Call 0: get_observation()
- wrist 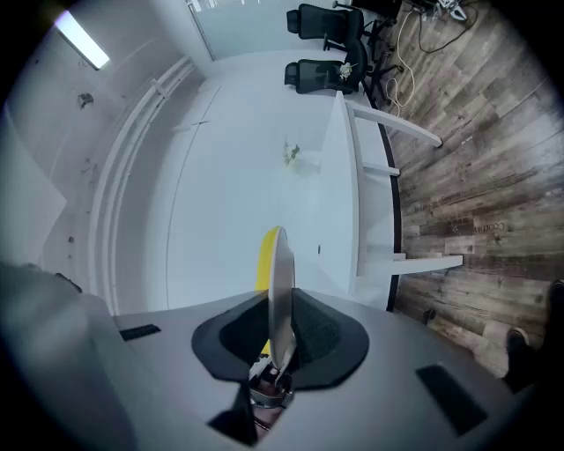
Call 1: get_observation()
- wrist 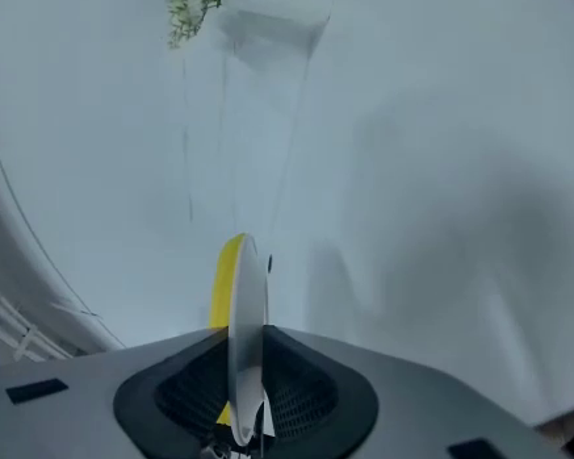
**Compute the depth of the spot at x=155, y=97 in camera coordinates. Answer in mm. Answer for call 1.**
Depth: 432 mm.

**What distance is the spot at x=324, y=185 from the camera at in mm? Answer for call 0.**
It's 860 mm away.

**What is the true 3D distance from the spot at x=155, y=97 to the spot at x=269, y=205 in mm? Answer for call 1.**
About 508 mm, straight-line.

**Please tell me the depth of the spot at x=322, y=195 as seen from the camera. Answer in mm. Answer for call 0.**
Close to 896 mm.

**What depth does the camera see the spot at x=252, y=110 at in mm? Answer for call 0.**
Its depth is about 1263 mm.

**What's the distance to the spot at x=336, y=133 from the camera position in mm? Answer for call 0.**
Looks like 591 mm.

